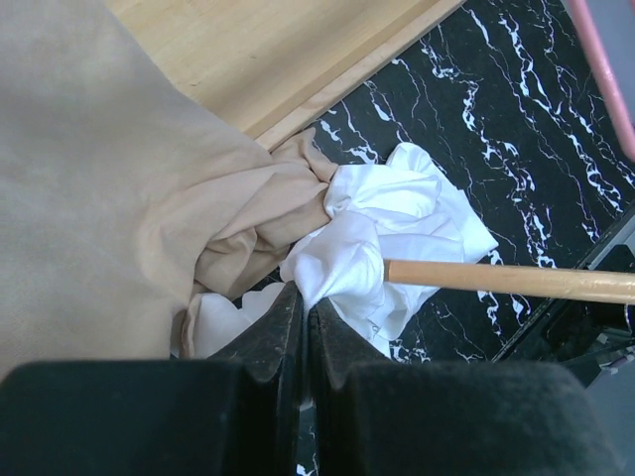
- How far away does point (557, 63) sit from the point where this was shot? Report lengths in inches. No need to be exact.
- 22 inches
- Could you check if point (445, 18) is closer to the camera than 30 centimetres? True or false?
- false
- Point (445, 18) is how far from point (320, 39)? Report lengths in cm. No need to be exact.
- 18 centimetres
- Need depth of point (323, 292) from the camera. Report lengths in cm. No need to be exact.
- 13 centimetres
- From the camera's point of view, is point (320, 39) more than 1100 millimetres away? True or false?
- false
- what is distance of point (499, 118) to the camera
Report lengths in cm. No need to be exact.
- 52 centimetres
